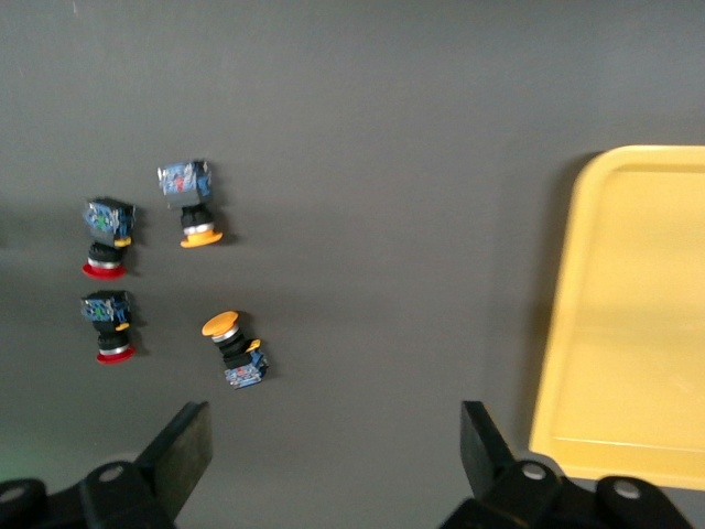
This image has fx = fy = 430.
the spot at column 594, row 366 depth from viewpoint: 0.422 metres
the spot at column 443, row 313 distance from viewpoint: 0.429 metres
viewer distance to the spot at column 672, row 344: 0.405 metres
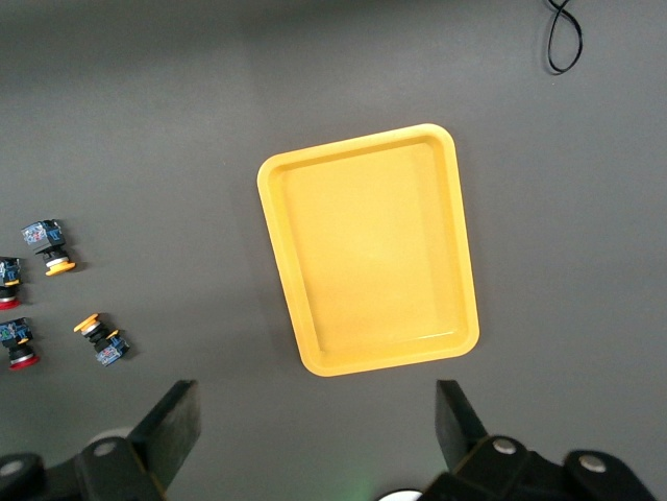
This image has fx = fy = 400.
the spot at column 44, row 69 depth from viewpoint: 0.559 metres
the spot at column 354, row 342 distance from viewpoint: 0.628 metres
viewer distance to the spot at column 612, row 312: 0.594 metres
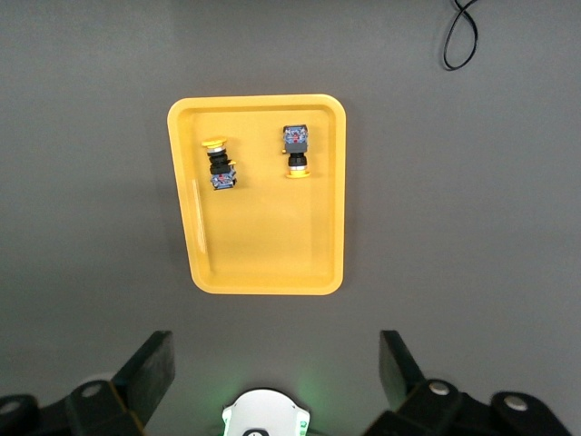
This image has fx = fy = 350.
the spot at column 401, row 312 depth from viewpoint: 0.652 metres
the spot at column 50, row 159 distance from viewpoint: 0.595 metres
viewer distance to the spot at column 561, row 404: 0.700 metres
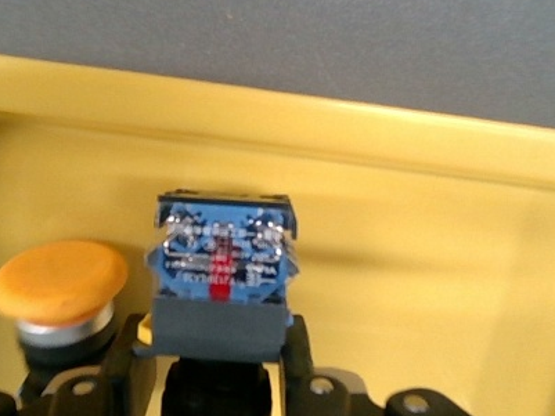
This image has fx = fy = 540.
the spot at column 428, row 235 depth from viewpoint: 0.186 metres
the spot at column 507, row 25 distance from viewpoint: 0.167 metres
viewer distance to the spot at column 475, row 76: 0.171 metres
